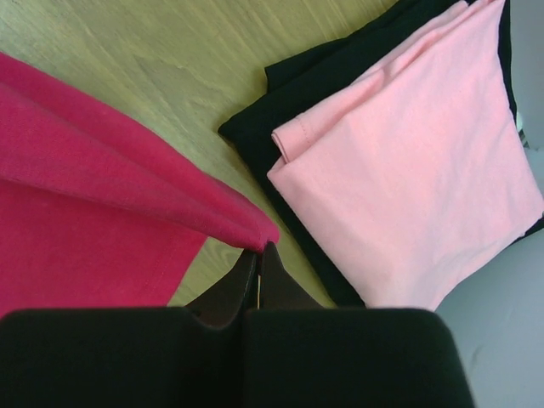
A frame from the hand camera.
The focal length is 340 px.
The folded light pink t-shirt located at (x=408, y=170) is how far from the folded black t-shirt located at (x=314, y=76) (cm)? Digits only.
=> 8.8
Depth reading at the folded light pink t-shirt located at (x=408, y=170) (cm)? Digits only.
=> 22.5
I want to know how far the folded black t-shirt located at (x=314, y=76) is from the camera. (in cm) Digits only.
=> 21.7
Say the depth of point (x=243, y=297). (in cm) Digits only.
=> 8.7
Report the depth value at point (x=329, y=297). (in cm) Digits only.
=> 30.4
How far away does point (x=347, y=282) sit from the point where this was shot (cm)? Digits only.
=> 26.3
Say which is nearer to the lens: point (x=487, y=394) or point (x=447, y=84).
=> point (x=447, y=84)
